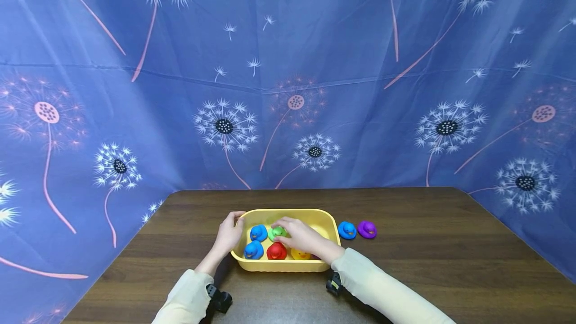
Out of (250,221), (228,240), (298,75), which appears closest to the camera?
(228,240)

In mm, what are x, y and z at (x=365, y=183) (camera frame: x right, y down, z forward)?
(291, 83, 730)

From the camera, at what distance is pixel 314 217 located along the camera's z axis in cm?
56.7

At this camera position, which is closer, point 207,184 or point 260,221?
point 260,221

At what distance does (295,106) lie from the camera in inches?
21.17

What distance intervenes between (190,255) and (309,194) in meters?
0.404

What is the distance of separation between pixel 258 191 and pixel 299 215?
0.220 meters

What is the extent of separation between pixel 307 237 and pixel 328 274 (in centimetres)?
10.6

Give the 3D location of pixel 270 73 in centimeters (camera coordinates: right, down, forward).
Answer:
(-2.9, -22.8, 48.6)

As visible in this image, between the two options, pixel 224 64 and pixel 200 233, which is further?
pixel 200 233

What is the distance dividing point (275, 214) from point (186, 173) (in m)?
0.354

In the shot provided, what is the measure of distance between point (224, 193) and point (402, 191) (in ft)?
2.054

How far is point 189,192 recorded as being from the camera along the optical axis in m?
0.764

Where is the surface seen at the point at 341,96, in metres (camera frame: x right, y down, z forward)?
(0.149, -0.184, 0.528)

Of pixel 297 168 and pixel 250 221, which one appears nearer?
pixel 250 221

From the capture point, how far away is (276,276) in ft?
1.510

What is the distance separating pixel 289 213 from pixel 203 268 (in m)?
0.259

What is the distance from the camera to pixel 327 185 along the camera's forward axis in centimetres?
73.4

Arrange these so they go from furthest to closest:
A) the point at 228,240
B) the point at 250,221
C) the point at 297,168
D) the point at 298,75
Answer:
the point at 297,168 > the point at 250,221 > the point at 298,75 > the point at 228,240

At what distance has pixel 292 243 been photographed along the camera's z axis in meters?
0.455

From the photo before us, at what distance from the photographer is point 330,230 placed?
540 millimetres

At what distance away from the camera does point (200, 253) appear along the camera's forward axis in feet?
1.754

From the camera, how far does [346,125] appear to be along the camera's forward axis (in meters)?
0.578
